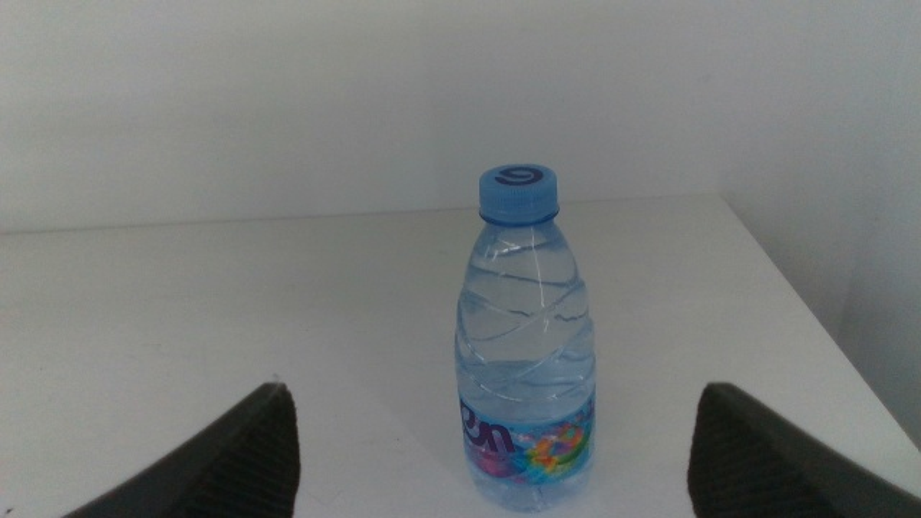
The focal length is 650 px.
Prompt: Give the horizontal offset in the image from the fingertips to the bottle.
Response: 2.0cm to the right

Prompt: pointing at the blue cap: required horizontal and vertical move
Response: 1.5cm to the right, 1.1cm up

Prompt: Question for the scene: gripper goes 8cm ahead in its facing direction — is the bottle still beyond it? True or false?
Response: True

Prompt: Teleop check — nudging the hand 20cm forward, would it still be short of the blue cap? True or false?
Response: False

